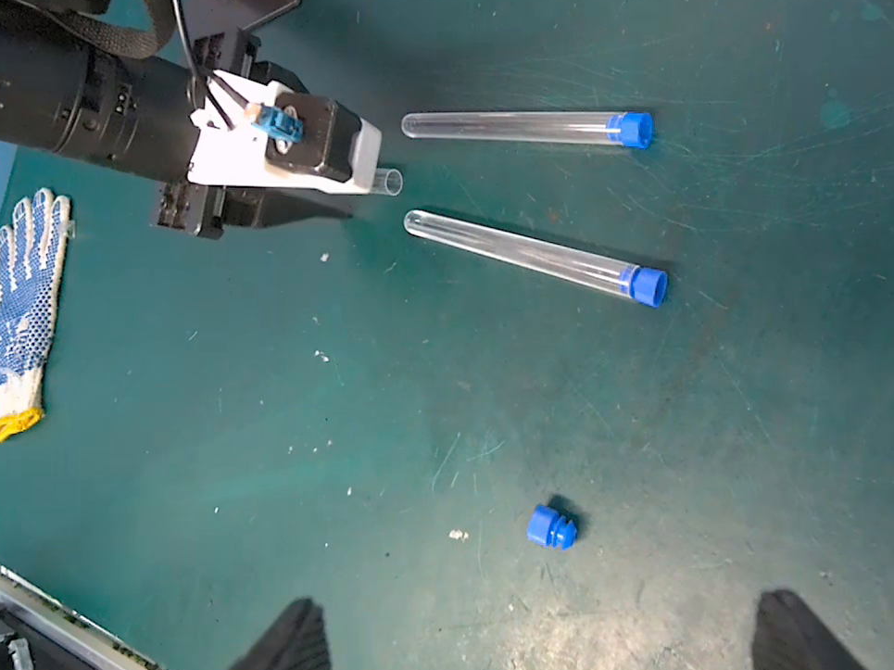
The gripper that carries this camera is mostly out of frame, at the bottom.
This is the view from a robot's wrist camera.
1. Must the jaws be moved left so they line up with the small blue stopper seen at (553, 531)?
[A] Yes
[B] No
B
2. How far to go forward till I'm level with the small blue stopper seen at (553, 531)?
[A] 4.4 centimetres
[B] 2.4 centimetres
[C] 8.1 centimetres
[D] 15.0 centimetres
D
